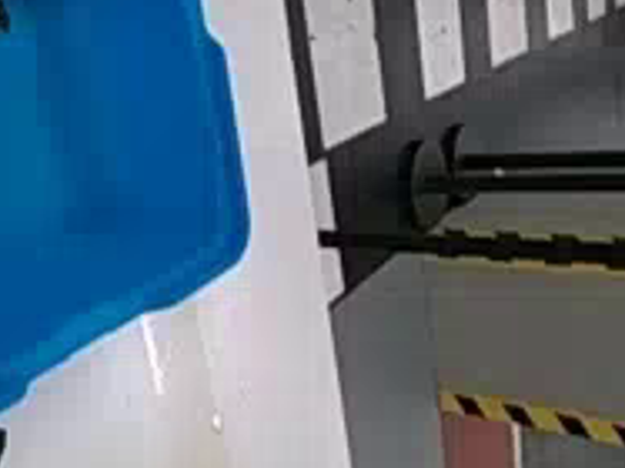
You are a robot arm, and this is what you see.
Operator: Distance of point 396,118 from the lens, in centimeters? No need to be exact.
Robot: 244 centimeters.
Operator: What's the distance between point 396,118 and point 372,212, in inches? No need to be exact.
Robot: 14 inches.
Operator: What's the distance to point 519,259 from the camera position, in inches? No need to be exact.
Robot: 66 inches.
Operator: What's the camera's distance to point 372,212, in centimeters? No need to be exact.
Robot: 234 centimeters.
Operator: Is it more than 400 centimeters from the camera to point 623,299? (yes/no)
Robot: No.
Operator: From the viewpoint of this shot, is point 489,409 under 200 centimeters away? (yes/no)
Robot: No.
